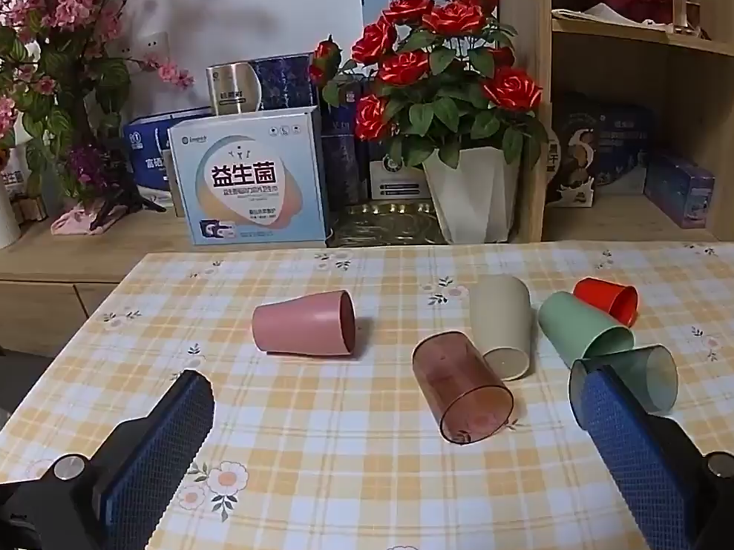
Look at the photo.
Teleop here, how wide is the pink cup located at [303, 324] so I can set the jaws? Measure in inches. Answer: 2.6 inches or so.
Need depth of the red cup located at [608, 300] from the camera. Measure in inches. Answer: It's 18.8 inches away.
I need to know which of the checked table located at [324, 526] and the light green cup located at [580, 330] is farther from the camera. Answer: The light green cup, I'd say.
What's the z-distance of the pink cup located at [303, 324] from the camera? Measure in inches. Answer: 18.6 inches or so.
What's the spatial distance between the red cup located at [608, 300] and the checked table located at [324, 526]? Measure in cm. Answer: Best guess: 37.7 centimetres.
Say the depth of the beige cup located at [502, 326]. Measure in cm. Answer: 45.1 centimetres, roughly.
